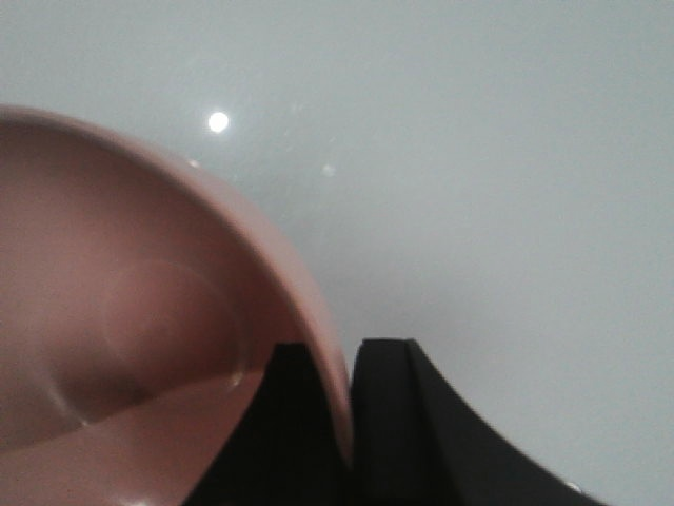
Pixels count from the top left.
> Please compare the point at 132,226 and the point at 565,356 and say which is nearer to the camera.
The point at 132,226.
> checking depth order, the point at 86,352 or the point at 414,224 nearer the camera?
The point at 86,352.
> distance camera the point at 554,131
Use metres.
About 0.251 m.
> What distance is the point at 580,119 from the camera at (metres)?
About 0.251 m.
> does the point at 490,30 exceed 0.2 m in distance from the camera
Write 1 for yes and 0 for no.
1
